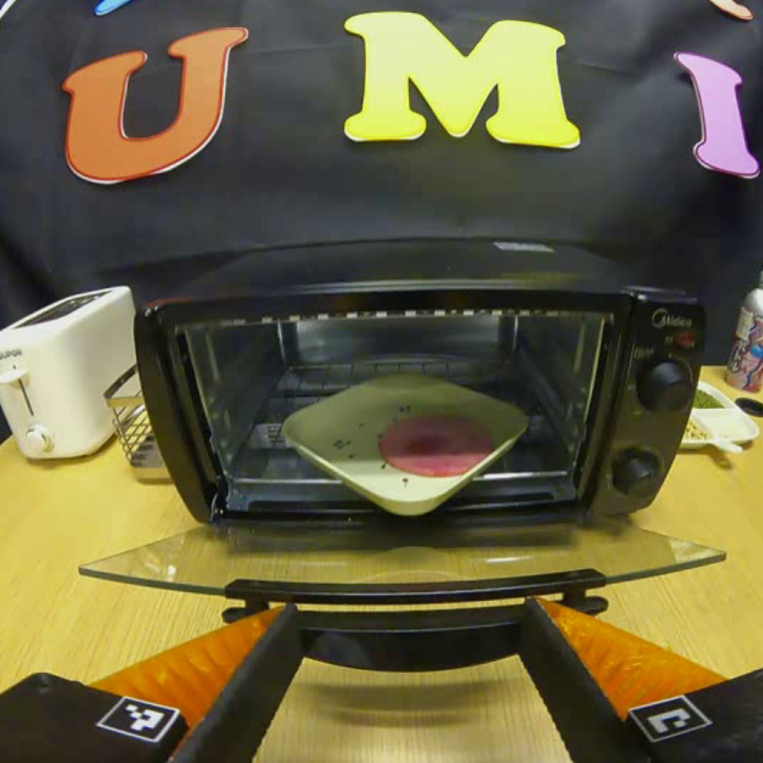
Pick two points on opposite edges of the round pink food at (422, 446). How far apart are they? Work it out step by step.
Actual size: about 7.4 cm
Opposite edges: (379, 446), (494, 446)
Size in the image = 494 - 379 = 115 px
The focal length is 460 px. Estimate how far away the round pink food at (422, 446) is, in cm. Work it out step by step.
Depth = focal length * actual size / size in the image = 460 * 7.4 / 115 = 29.6 cm
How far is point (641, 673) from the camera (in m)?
0.09
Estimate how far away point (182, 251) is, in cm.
50.7
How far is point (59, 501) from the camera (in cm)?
31.5
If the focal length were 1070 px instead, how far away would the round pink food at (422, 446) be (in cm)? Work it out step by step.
Depth = focal length * actual size / size in the image = 1070 * 7.4 / 115 = 68.9 cm
